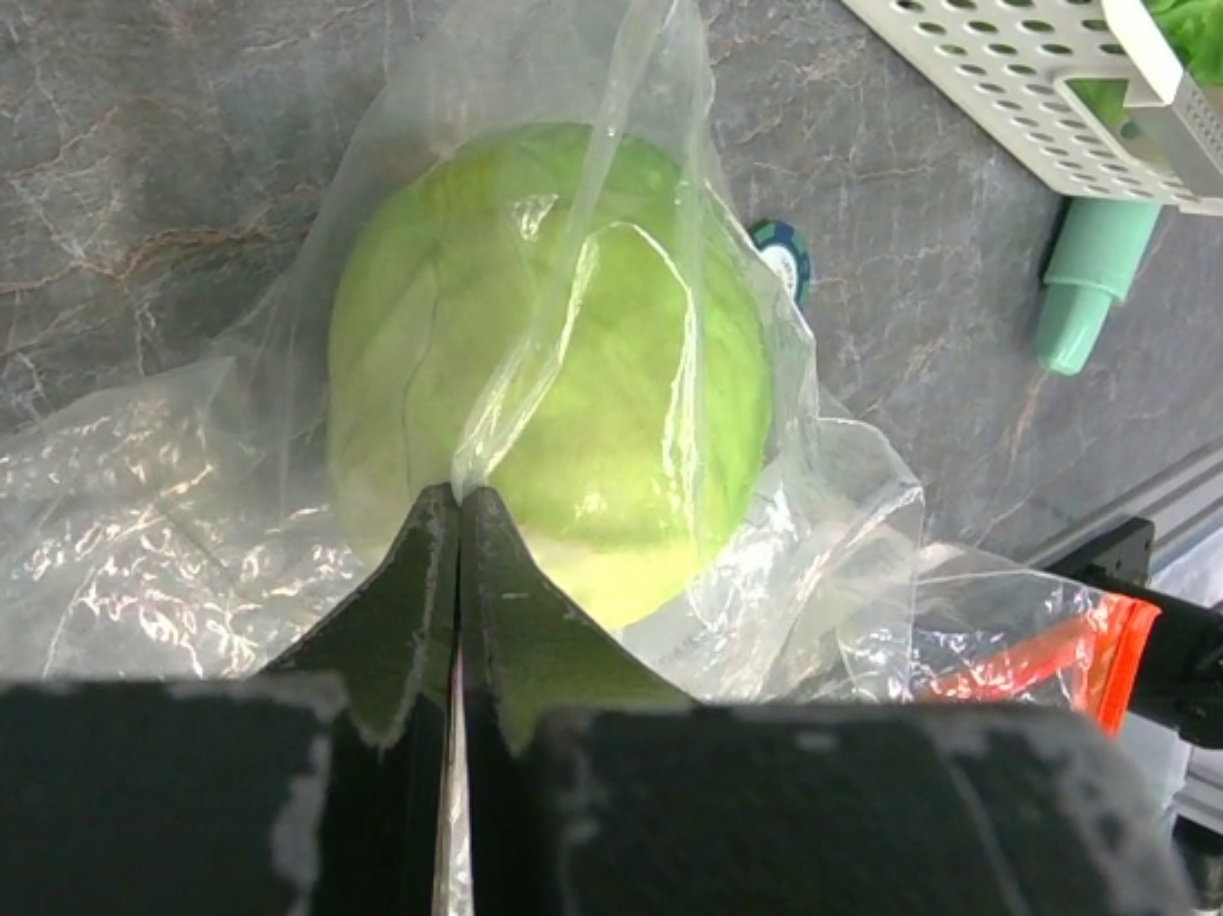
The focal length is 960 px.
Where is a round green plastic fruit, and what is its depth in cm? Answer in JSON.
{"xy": [545, 343], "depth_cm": 14.3}
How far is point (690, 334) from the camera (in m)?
0.15
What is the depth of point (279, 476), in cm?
20.9
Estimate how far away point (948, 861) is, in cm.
3.0
